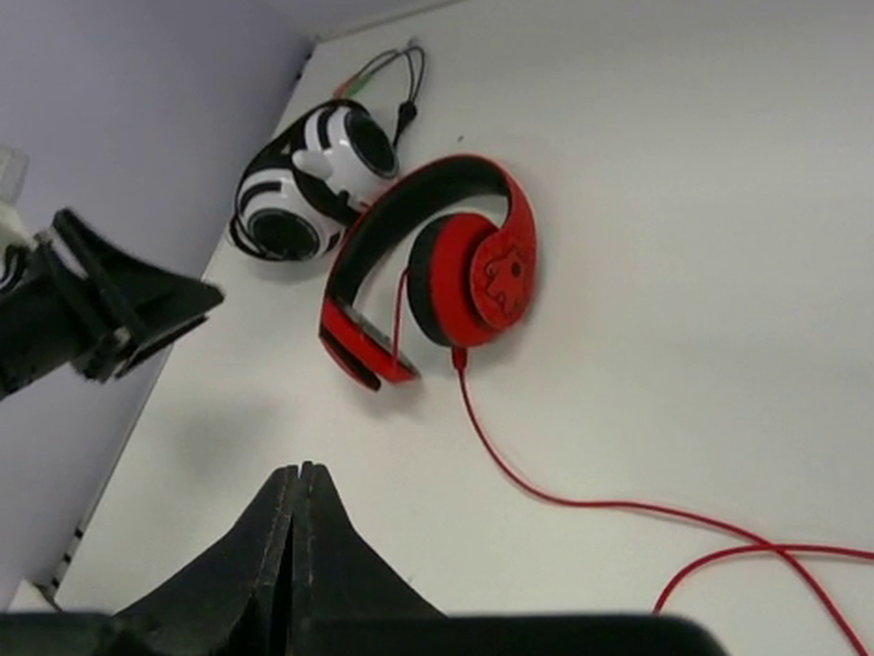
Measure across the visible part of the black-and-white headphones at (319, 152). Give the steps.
Real size ≈ 9.5 cm
Opposite edges: (290, 126), (372, 200)
Size in the image = √((372 − 290)² + (200 − 126)²) = 110 px
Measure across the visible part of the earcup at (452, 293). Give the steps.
Real size ≈ 8.1 cm
Opposite edges: (452, 214), (452, 345)
Size in the image = 345 − 214 = 131 px
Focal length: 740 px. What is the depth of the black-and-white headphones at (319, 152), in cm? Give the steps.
Depth = focal length × real size ÷ size in the image = 740 × 9.5 ÷ 110 = 63.9 cm
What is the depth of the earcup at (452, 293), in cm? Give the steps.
Depth = focal length × real size ÷ size in the image = 740 × 8.1 ÷ 131 = 45.8 cm
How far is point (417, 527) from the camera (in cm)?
48.6
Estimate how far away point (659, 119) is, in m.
0.481
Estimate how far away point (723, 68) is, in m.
0.462
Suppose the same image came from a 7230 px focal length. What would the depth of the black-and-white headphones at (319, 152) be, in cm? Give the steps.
Depth = focal length × real size ÷ size in the image = 7230 × 9.5 ÷ 110 = 624.4 cm
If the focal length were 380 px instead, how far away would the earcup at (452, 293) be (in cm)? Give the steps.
Depth = focal length × real size ÷ size in the image = 380 × 8.1 ÷ 131 = 23.5 cm
